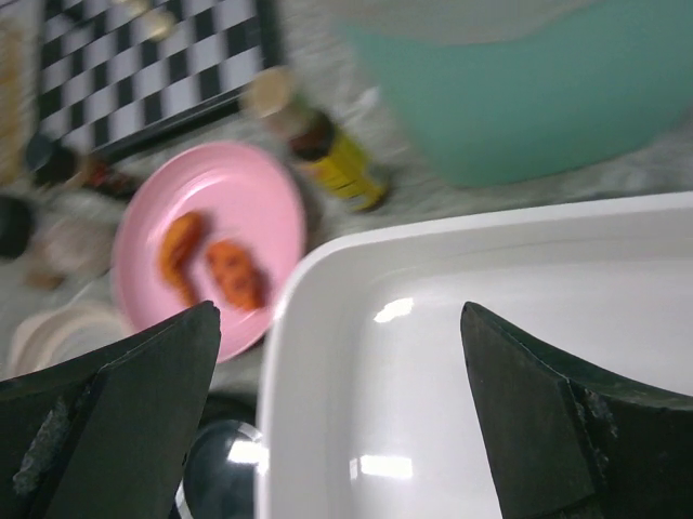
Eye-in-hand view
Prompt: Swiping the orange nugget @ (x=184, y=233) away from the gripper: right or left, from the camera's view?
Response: left

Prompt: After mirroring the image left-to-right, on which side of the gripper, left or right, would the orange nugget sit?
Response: right

